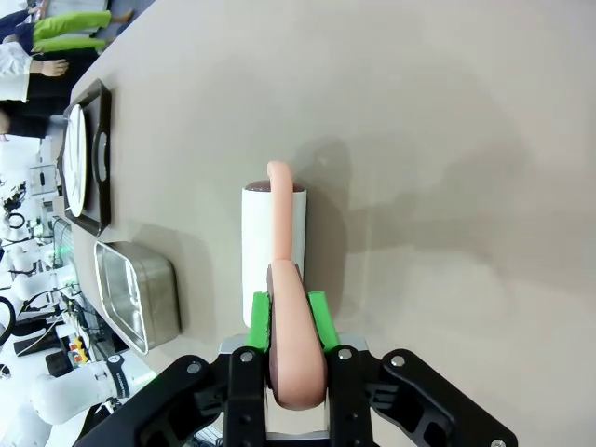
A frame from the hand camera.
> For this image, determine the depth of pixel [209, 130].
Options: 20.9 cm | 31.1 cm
31.1 cm
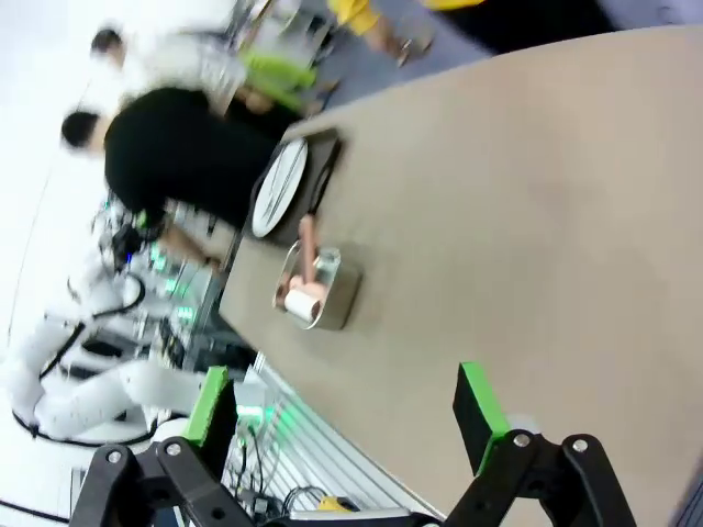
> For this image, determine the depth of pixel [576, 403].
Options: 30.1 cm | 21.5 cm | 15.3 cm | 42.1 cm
30.1 cm
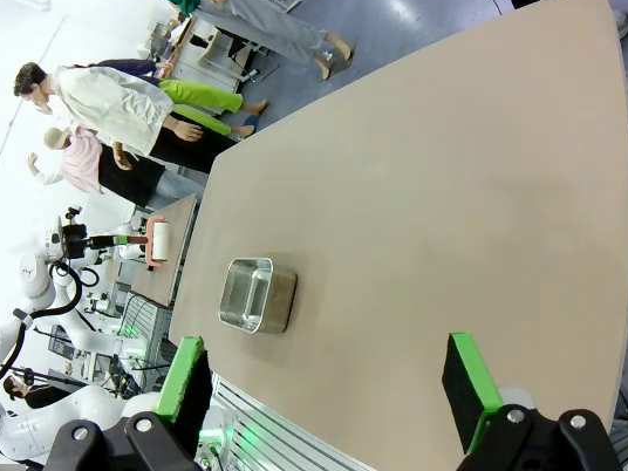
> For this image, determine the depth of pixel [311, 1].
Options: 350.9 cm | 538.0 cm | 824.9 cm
350.9 cm
